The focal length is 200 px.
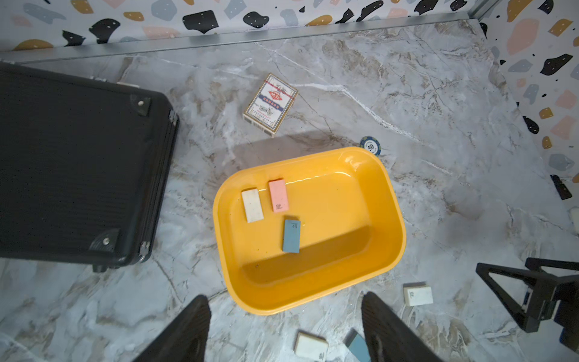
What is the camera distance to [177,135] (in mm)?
314

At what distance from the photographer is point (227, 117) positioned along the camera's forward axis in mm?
333

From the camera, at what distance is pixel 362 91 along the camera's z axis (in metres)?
0.388

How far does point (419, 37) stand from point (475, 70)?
0.470 feet

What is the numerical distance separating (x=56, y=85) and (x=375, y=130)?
0.457 m

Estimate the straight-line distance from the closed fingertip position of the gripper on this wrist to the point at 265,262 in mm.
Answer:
211

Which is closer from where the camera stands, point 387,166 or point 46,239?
point 46,239

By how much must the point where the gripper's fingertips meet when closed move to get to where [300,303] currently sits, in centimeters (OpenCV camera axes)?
(1.7, 7.5, 14.2)

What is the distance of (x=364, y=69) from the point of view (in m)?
0.399

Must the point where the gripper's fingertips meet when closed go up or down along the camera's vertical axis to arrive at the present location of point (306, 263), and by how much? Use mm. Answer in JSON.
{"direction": "down", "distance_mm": 56}

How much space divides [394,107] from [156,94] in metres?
0.400

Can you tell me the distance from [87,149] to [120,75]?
15.2cm

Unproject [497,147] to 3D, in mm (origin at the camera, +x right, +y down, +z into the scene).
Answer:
(435, -78, 420)

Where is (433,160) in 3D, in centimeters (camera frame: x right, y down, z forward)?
(27.9, -4.7, 38.6)

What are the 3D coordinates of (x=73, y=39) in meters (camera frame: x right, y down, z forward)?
(-0.341, -0.223, 0.328)

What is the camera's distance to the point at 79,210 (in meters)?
0.222

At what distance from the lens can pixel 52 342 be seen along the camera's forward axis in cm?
24.5

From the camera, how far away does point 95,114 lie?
243 millimetres

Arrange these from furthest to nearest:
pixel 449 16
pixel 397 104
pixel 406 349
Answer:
pixel 449 16 → pixel 397 104 → pixel 406 349

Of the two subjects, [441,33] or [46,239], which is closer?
[46,239]

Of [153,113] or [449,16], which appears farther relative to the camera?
[449,16]

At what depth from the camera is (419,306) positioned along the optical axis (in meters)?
0.328

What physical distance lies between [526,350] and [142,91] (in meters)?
0.701

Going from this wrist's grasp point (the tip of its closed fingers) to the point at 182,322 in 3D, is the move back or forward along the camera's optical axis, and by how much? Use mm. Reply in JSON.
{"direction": "back", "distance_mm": 19}

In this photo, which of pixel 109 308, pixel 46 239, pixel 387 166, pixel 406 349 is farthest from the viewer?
pixel 387 166

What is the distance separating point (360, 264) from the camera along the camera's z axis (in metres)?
0.286

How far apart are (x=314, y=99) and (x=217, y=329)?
0.369m
